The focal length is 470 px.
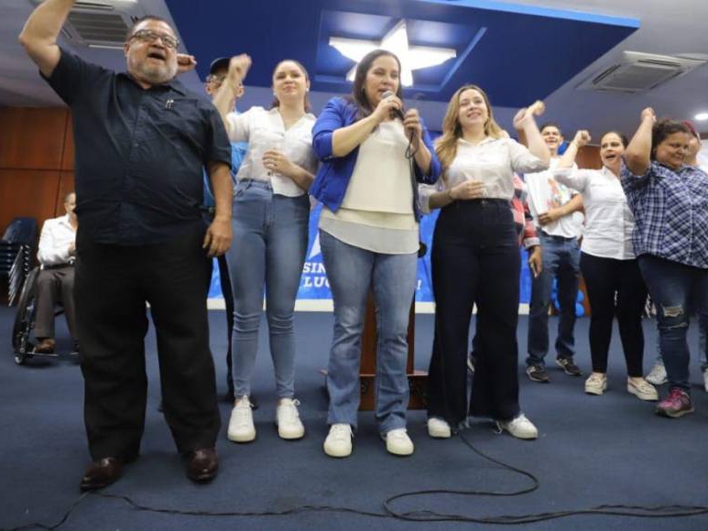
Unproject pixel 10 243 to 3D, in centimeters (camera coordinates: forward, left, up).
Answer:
(584, 412, 27)

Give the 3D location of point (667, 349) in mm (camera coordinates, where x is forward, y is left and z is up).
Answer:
(2016, -1366, -366)

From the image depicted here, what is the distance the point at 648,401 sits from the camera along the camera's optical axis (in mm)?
2239

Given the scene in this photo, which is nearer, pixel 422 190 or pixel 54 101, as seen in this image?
pixel 422 190

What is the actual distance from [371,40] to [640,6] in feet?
7.23

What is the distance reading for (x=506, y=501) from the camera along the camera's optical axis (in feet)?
4.04

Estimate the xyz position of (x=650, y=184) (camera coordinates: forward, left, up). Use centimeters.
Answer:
(202, -130, 35)

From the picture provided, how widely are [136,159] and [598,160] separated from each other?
7507 millimetres

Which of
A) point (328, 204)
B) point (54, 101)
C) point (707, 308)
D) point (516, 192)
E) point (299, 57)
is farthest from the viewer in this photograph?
point (54, 101)

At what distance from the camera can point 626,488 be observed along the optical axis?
1331 mm

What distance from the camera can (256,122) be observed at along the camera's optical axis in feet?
5.93

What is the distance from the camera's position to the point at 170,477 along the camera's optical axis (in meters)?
1.37

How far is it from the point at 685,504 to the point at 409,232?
1.10 meters

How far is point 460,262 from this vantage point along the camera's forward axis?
171cm

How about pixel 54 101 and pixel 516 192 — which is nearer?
pixel 516 192

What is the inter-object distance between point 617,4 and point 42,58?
13.2 feet

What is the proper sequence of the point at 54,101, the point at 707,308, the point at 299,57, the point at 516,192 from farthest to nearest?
1. the point at 54,101
2. the point at 299,57
3. the point at 516,192
4. the point at 707,308

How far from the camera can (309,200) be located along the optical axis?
1784 millimetres

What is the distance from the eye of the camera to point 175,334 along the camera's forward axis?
1410 mm

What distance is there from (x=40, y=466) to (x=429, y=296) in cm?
548

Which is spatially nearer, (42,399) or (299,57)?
(42,399)

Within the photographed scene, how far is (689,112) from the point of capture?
19.3ft

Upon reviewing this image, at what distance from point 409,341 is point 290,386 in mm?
645
